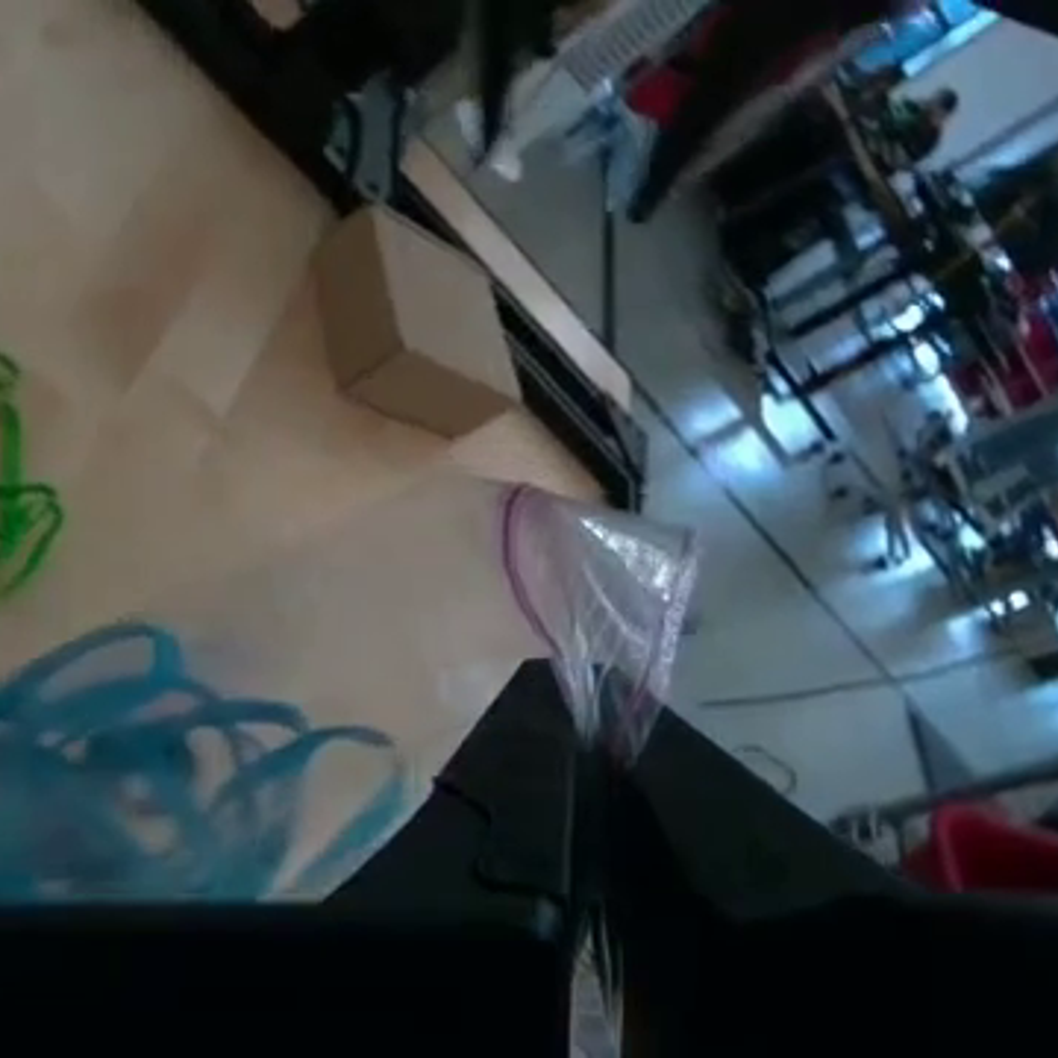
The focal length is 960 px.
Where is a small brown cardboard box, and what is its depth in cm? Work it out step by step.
Position in the image: (407, 295)
Endpoints: (376, 205), (441, 434)
Apparent span = √((441 − 376)² + (434 − 205)²) = 238 px
Real span ≈ 13.7 cm
Distance = focal length × real span ÷ apparent span = 960 × 13.7 ÷ 238 = 55.3 cm
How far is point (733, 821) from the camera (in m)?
0.07
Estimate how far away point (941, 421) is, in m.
4.19
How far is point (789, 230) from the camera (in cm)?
428.9
